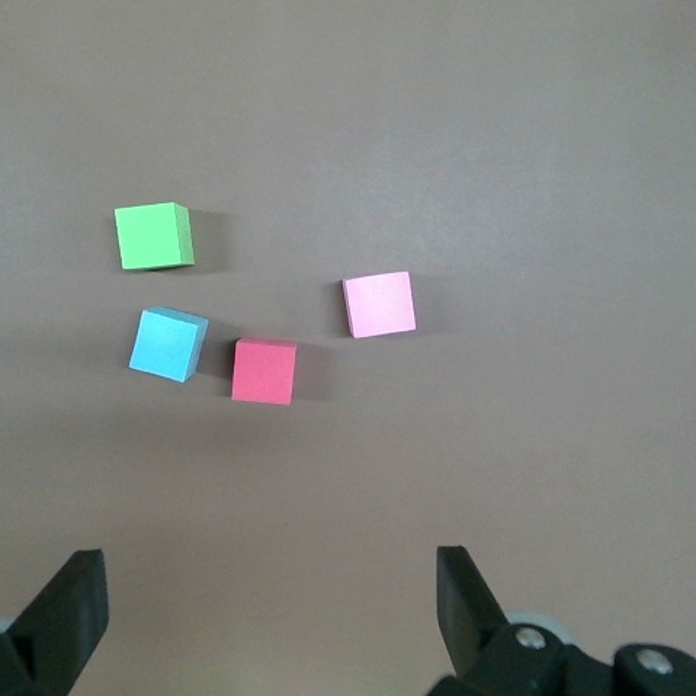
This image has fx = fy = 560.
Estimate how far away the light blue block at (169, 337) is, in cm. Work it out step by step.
True size ≈ 6.7 cm
Edges: (160, 375), (176, 312)
Size in pixels = √((176 - 160)² + (375 - 312)²) = 65 px
Distance = focal length · true size / size in pixels = 560 · 6.7 / 65 = 57.7 cm
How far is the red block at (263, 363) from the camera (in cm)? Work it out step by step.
True size ≈ 6.4 cm
Edges: (261, 401), (266, 338)
Size in pixels = √((266 - 261)² + (401 - 338)²) = 63 px
Distance = focal length · true size / size in pixels = 560 · 6.4 / 63 = 56.9 cm
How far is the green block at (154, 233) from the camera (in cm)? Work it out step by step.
True size ≈ 6.0 cm
Edges: (151, 205), (158, 268)
Size in pixels = √((158 - 151)² + (268 - 205)²) = 63 px
Distance = focal length · true size / size in pixels = 560 · 6.0 / 63 = 53.3 cm
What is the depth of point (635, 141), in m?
0.587
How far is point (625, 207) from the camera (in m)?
0.596
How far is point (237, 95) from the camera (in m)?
0.589
